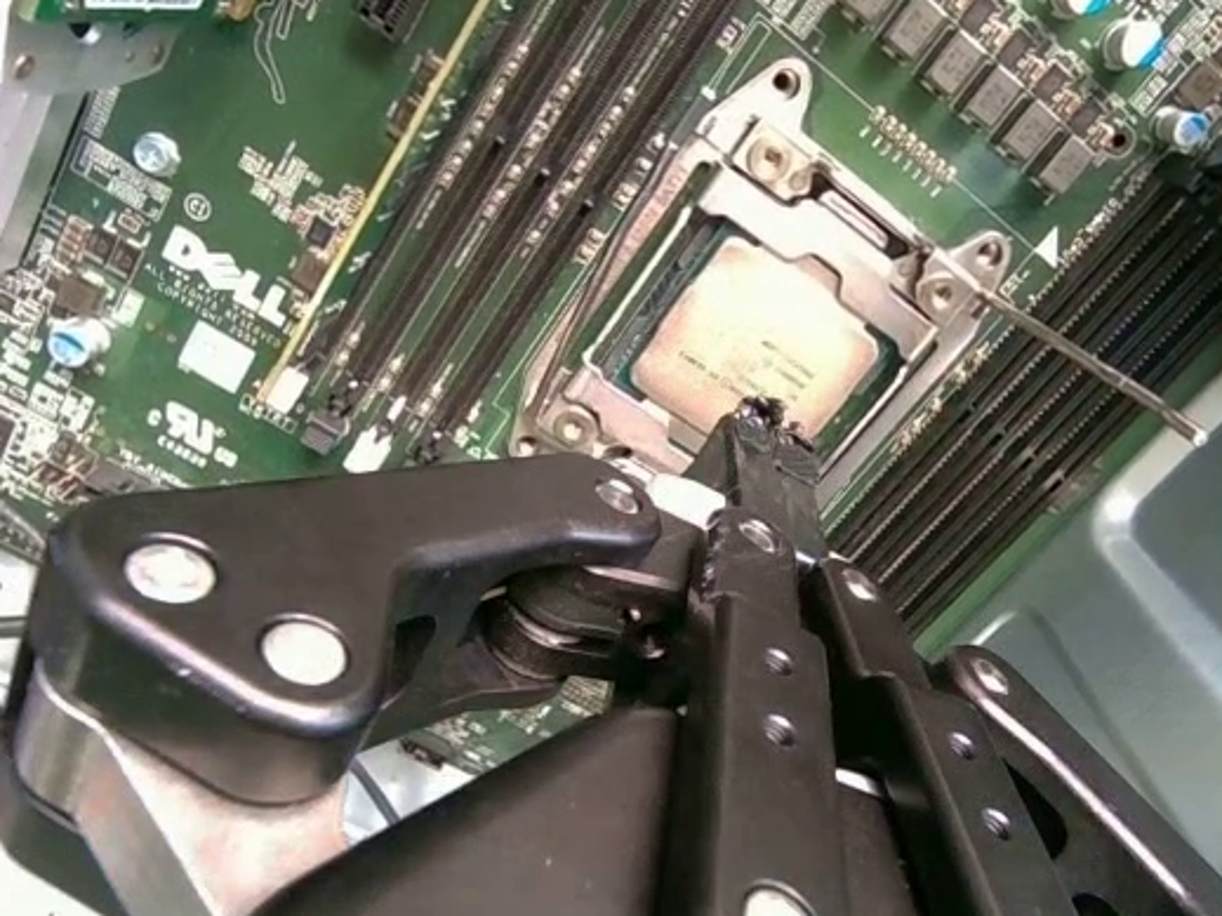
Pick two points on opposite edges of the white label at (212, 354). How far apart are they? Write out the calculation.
Actual span ≈ 1.3 cm
Edge pixels: (186, 342), (245, 371)
Apparent span = √((245 − 186)² + (371 − 342)²) = 66 px
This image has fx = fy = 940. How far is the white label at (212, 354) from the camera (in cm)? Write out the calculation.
Depth = focal length × actual span ÷ apparent span = 940 × 1.3 ÷ 66 = 18.5 cm
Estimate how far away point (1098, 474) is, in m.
0.224
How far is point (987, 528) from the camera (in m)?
0.228
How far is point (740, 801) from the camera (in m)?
0.073
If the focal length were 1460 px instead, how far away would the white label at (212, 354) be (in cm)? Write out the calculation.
Depth = focal length × actual span ÷ apparent span = 1460 × 1.3 ÷ 66 = 28.8 cm
